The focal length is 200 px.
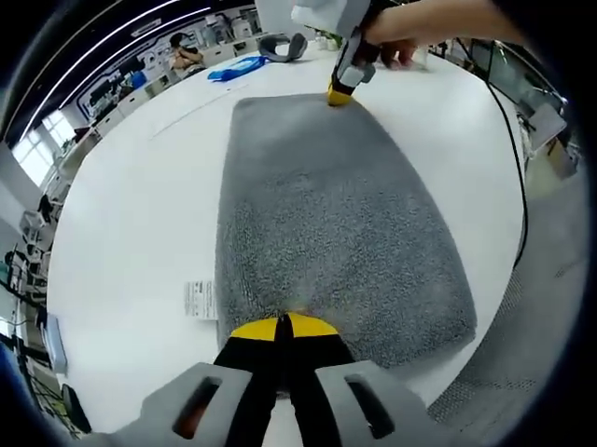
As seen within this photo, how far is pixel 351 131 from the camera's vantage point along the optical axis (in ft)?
0.621

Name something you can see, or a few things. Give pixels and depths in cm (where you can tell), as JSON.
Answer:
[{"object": "white label", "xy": [199, 300], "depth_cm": 13.8}, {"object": "grey towel", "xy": [326, 206], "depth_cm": 14.5}, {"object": "black cable", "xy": [517, 159]}, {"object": "white table", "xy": [131, 196], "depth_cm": 22.8}]

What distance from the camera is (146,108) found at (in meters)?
0.527

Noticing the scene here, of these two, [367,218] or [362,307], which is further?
[367,218]

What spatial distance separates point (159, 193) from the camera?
0.701ft

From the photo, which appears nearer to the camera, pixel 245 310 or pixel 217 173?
pixel 245 310

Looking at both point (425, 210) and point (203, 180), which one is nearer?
point (425, 210)

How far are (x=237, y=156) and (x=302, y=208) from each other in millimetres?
94

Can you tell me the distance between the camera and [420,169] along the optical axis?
0.175 meters

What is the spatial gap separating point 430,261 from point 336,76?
227 millimetres

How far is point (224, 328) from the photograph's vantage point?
0.109 metres

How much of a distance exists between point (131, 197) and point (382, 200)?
0.322 meters

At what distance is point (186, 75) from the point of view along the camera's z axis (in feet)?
4.400

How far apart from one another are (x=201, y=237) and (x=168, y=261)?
0.043 metres

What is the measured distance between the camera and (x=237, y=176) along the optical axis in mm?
173

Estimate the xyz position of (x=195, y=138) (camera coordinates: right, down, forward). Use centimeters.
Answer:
(-15.3, -14.1, 26.7)

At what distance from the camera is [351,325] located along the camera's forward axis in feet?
0.336

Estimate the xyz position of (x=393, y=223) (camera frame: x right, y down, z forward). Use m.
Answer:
(0.074, -0.002, 0.131)
